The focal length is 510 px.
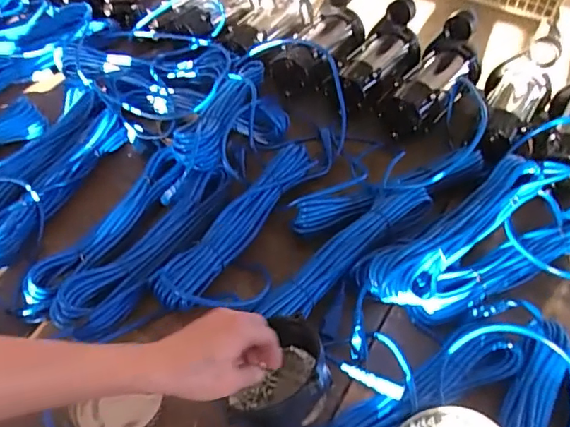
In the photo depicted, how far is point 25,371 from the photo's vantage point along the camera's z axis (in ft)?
1.171

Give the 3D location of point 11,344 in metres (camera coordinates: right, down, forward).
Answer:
(-0.203, 0.097, 0.367)

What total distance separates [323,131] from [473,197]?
0.942 ft

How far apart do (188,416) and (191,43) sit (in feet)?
2.566

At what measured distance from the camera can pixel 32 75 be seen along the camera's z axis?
1033 millimetres

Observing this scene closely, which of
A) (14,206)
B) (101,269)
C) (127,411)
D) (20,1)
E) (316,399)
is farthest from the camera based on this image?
(20,1)

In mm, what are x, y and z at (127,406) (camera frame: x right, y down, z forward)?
(-189, 232, 593)

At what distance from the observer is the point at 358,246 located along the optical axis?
28.71 inches

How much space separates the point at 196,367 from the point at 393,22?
0.883 metres

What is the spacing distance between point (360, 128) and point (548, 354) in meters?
0.522

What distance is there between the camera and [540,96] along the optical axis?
3.302ft

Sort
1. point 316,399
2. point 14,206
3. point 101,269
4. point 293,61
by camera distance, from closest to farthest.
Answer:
point 316,399
point 101,269
point 14,206
point 293,61

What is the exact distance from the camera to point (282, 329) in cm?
59.9

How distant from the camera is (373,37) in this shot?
111.0 centimetres

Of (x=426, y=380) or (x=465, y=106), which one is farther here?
(x=465, y=106)

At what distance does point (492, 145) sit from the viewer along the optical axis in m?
0.895

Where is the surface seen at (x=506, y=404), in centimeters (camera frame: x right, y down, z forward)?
(26.4, 22.9, 59.7)

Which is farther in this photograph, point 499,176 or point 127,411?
point 499,176

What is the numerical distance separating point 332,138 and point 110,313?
1.646 feet

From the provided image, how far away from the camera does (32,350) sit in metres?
0.370

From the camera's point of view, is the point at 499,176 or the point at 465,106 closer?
the point at 499,176

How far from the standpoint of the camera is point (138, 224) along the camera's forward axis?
76.9cm

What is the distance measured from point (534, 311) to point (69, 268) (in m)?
0.619
